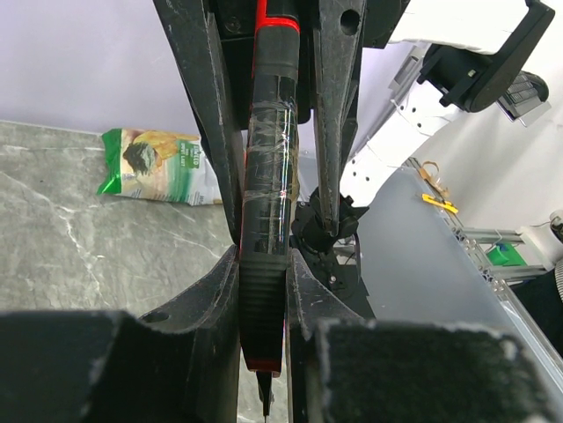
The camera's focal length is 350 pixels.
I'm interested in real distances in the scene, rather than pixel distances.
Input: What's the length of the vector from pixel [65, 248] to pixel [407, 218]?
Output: 728mm
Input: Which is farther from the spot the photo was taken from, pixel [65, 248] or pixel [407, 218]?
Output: pixel [407, 218]
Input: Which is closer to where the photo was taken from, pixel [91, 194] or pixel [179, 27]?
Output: pixel [179, 27]
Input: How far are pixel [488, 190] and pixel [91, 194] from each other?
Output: 1444mm
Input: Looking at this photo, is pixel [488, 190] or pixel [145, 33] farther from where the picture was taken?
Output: pixel [488, 190]
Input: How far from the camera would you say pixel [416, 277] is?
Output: 720mm
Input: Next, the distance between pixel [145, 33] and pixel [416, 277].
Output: 681mm
